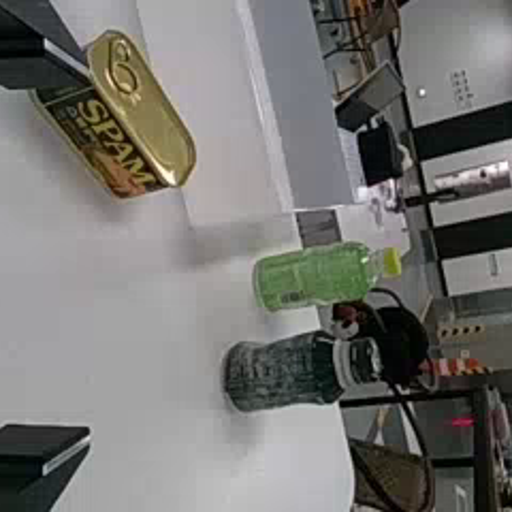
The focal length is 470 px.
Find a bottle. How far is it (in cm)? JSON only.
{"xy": [318, 276], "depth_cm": 47.7}
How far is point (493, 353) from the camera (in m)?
7.133
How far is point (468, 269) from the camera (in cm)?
894.2
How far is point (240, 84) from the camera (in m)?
0.378
